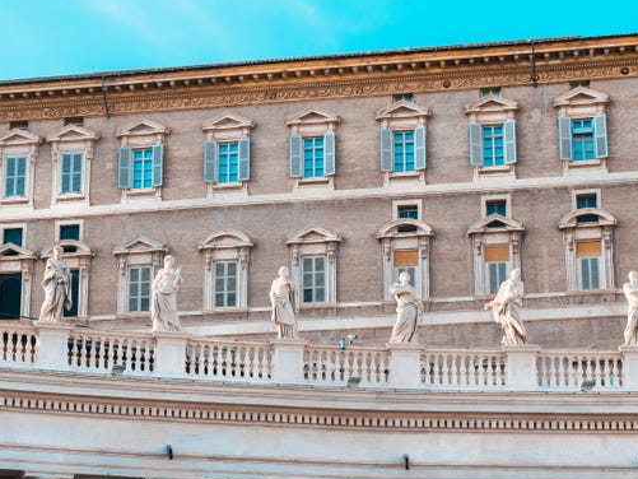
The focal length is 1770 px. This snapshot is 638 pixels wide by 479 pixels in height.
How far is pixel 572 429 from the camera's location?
152 ft

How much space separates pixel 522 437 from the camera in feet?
152

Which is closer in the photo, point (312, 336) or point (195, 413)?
point (195, 413)

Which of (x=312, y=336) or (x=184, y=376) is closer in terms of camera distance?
(x=184, y=376)

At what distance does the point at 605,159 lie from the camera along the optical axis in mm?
80362

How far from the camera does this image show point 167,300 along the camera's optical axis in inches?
1834

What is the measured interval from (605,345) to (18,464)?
38845 millimetres

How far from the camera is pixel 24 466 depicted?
4345 cm

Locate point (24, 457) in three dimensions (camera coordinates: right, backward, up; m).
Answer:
(-7.31, -43.48, -5.43)

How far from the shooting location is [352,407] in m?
45.5

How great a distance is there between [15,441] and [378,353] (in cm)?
1008

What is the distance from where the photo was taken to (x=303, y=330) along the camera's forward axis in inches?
3131

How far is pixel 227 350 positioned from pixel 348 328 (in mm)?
32616

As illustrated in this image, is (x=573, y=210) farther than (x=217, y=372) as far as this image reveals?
Yes

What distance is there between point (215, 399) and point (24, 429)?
4.89 m

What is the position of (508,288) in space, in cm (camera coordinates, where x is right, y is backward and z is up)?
(508, -4765, -132)

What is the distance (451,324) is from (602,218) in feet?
26.8

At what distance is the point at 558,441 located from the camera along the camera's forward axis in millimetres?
46227

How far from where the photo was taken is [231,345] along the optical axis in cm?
4647

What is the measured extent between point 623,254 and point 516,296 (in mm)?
32057

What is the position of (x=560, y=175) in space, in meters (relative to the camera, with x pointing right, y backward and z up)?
(10.90, -80.43, 2.89)
